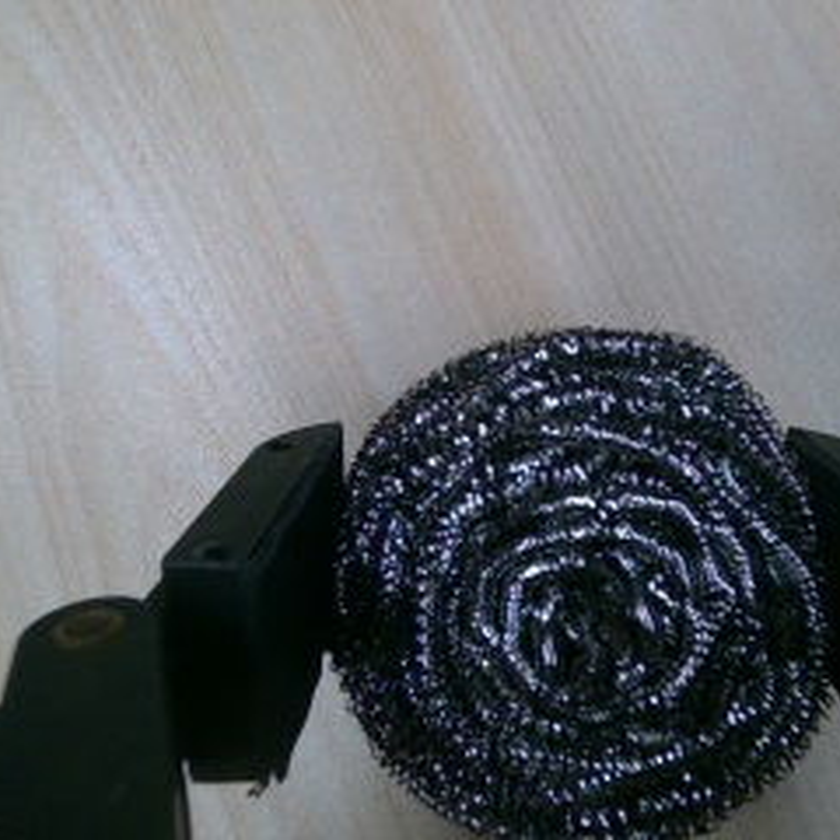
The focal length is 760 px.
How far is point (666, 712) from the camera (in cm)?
6.8
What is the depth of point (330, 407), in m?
0.117
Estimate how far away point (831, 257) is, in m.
0.116
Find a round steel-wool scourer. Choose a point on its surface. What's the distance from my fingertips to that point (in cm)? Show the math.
Where the fingertips would meet: at (544, 478), depth ≈ 11.2 cm
Round steel-wool scourer: at (582, 656), depth ≈ 6.7 cm
Forward = object depth - fingertip depth = 6.7 - 11.2 = -4.5 cm
Right of the fingertips ≈ 0.0 cm
Down from the fingertips ≈ 1.2 cm
Straight-line distance = √(forward² + right² + down²) = √((-4.5)² + 0.0² + 1.2²) = 4.7 cm
